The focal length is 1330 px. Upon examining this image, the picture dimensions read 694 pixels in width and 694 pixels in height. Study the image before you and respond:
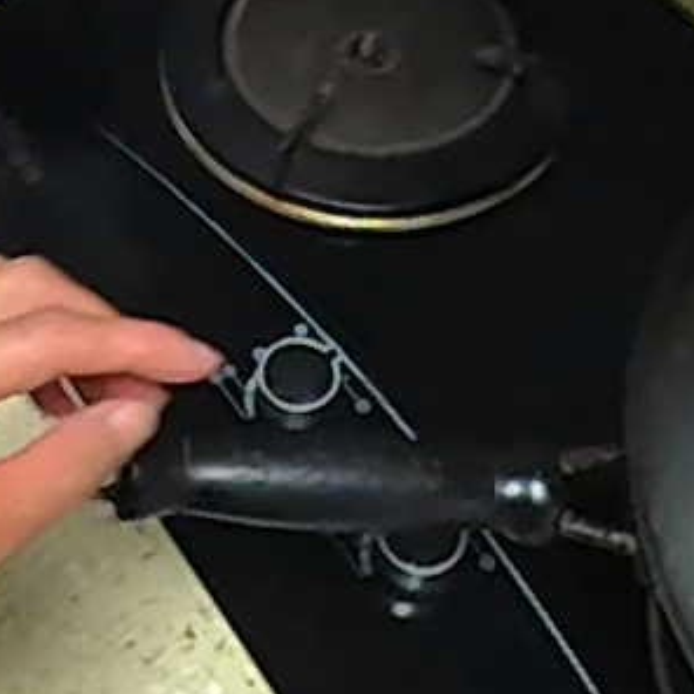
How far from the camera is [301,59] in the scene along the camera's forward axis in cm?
74.4

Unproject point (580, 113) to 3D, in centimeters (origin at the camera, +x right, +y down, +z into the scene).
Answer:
(12.7, -12.8, 73.9)

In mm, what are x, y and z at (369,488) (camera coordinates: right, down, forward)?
(7, 46, 451)

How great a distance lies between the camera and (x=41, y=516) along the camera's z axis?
0.34m

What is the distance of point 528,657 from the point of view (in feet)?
2.27

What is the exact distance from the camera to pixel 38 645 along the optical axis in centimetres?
59.3

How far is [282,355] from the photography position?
633 mm

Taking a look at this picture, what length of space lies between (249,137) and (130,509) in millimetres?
322

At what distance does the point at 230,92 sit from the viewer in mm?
727

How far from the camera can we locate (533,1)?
760mm

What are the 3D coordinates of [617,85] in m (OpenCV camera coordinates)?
(0.147, -0.143, 0.738)

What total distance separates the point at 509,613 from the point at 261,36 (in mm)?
338

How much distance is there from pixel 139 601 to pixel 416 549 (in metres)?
0.13

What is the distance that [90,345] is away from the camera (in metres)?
0.33

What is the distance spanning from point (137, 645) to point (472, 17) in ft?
1.30

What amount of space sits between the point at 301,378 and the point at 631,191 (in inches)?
8.68

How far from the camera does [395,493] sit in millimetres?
455
